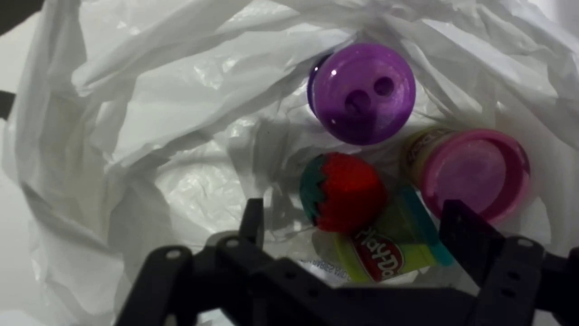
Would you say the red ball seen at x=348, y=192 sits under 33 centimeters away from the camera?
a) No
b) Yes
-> b
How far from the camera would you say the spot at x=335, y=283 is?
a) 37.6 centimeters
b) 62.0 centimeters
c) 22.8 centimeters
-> c
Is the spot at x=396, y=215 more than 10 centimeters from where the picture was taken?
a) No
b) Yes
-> b
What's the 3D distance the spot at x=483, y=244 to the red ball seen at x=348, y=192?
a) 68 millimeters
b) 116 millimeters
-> a
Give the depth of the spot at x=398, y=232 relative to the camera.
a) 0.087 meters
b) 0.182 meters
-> b
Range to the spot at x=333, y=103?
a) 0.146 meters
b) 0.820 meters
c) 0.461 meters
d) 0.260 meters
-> a
